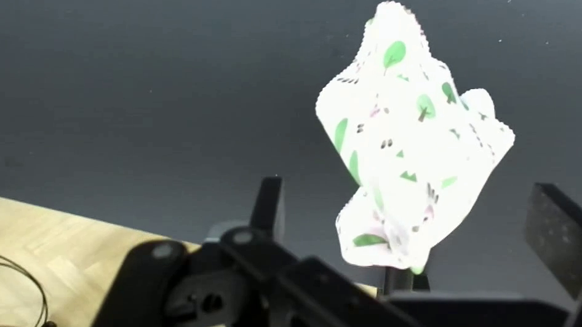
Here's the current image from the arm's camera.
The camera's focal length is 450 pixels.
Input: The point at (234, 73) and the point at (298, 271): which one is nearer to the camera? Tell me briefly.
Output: That would be the point at (298, 271).
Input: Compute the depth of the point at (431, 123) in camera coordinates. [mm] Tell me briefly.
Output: 202 mm or so.
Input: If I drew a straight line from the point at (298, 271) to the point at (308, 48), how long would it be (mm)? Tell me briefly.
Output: I get 395 mm.
